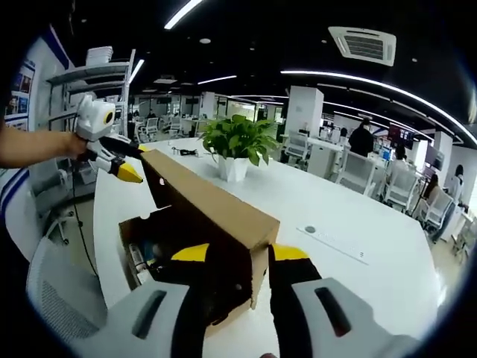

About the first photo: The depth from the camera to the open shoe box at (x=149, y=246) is 1.0 ft.
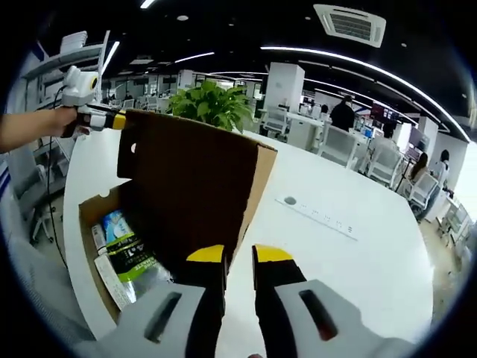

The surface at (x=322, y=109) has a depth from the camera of 16.3 ft.
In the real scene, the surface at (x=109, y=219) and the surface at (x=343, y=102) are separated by 9.3 ft, point to point.
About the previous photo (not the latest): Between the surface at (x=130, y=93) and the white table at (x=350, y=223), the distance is 25.2 ft.
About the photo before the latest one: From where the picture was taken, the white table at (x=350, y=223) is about 1.6 ft away.
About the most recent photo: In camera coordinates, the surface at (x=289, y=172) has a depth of 2.1 ft.
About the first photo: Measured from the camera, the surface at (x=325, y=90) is 15.0 ft away.
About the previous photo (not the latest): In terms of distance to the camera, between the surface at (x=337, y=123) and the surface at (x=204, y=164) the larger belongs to the surface at (x=337, y=123).
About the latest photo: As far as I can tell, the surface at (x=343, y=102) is 6.2 ft from the camera.
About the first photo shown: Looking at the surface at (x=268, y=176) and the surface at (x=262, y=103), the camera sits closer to the surface at (x=268, y=176).
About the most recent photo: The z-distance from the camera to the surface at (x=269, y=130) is 10.8 ft.
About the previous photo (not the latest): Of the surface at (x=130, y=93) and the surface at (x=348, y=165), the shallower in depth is the surface at (x=348, y=165).
